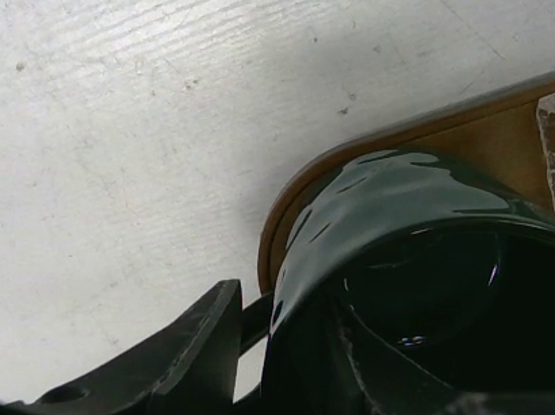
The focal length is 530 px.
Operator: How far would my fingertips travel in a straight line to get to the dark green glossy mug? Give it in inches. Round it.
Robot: 3 inches
